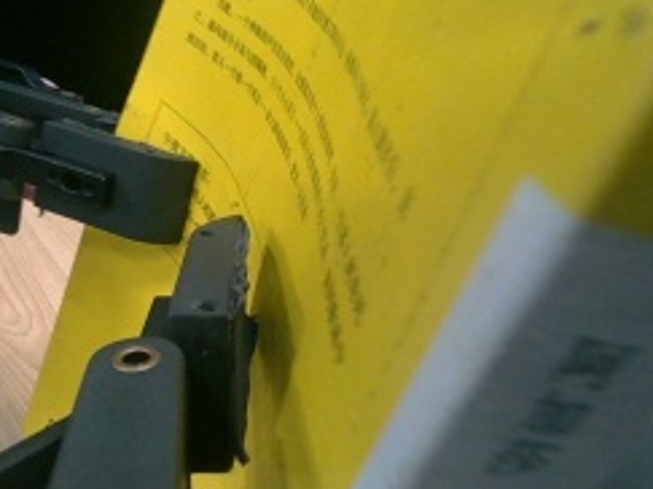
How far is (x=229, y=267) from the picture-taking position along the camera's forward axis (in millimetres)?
89

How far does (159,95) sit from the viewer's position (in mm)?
161

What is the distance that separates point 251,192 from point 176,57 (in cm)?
5.6

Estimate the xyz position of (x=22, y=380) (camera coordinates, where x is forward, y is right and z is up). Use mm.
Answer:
(277, -151, -68)

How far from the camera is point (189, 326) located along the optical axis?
0.076m

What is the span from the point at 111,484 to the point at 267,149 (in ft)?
0.266

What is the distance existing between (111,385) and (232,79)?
0.091 metres

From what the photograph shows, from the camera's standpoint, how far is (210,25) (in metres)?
0.144

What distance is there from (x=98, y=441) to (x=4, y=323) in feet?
0.997

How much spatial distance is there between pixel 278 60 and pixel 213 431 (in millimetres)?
75

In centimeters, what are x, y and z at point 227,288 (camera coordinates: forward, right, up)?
(8.4, -1.4, -0.6)

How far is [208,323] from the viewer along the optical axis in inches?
3.02

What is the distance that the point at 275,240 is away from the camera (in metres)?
0.099

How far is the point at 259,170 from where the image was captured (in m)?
0.124

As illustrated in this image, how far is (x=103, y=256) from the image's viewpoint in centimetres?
16.4

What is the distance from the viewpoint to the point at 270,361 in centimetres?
9.4

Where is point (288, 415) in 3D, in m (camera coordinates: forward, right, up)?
(0.081, -0.005, -0.023)

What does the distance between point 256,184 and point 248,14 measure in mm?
40
